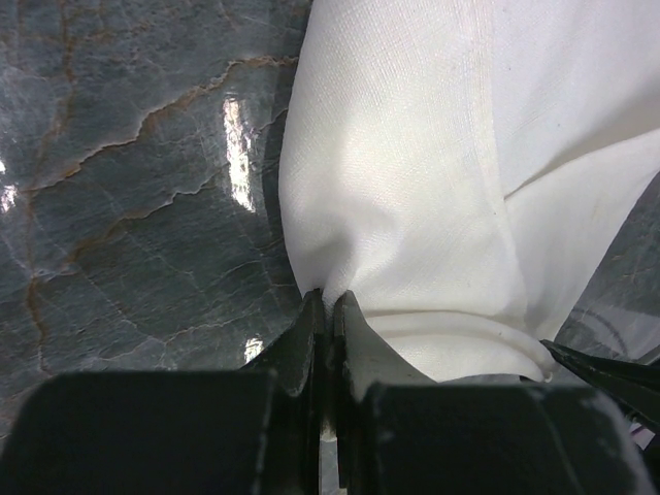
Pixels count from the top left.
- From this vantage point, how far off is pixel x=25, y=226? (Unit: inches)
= 4.0
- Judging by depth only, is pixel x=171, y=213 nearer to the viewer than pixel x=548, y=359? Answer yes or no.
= yes
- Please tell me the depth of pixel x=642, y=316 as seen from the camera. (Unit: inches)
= 15.7
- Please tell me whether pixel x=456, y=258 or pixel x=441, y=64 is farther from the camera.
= pixel x=456, y=258
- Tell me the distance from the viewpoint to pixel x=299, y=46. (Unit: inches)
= 4.7
